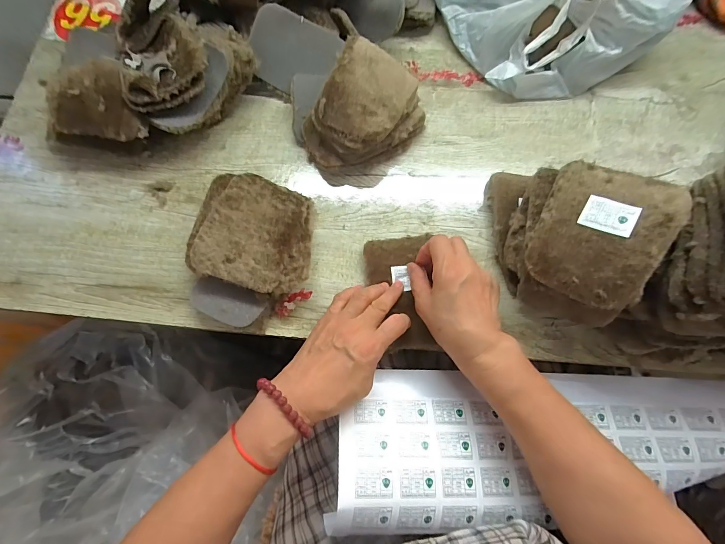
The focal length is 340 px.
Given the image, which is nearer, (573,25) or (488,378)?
(488,378)

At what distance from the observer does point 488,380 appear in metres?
0.301

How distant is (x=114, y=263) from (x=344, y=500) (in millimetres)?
366

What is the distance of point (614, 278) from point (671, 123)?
0.328 metres

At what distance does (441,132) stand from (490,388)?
32.1 centimetres

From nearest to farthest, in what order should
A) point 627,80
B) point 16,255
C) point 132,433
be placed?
point 16,255, point 627,80, point 132,433

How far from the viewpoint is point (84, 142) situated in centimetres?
42.1

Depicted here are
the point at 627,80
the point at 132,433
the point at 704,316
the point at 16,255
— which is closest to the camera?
the point at 704,316

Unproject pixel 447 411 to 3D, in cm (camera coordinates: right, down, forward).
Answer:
(8.6, 14.0, 34.3)

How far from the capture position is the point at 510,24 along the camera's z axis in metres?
0.417

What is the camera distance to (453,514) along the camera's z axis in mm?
301

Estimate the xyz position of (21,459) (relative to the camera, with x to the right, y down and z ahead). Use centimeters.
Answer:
(-55.3, 30.3, 55.2)

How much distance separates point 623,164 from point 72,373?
901 mm

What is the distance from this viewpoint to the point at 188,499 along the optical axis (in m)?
0.255

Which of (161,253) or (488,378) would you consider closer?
(488,378)

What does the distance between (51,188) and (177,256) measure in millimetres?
201

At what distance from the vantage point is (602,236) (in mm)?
297

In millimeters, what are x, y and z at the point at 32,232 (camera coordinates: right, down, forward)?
(-403, -48, 416)

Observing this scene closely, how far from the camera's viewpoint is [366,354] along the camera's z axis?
0.999ft

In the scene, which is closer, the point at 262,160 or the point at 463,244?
the point at 463,244

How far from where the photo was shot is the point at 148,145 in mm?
440

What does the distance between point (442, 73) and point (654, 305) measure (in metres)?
0.384

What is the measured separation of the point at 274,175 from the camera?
1.405ft
